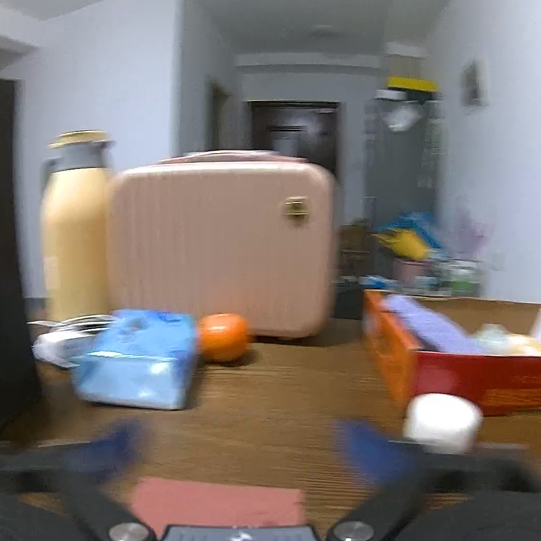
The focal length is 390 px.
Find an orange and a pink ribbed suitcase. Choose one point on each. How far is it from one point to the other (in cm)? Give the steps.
Orange: pixel (223, 332), depth ≈ 45.2 cm
Pink ribbed suitcase: pixel (214, 232), depth ≈ 48.7 cm
Difference across the image ≈ 12.9 cm
Depth difference = 48.7 - 45.2 = 3.5 cm
Straight-line distance = sqrt(difference across the image^2 + depth difference^2) = sqrt(12.9^2 + 3.5^2) = 13.4 cm
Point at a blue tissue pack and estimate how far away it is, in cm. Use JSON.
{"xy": [140, 362], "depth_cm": 35.0}
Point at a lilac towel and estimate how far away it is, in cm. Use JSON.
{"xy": [432, 327], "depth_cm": 37.8}
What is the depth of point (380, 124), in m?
2.60
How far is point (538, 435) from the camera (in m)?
0.29
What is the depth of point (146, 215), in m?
0.49
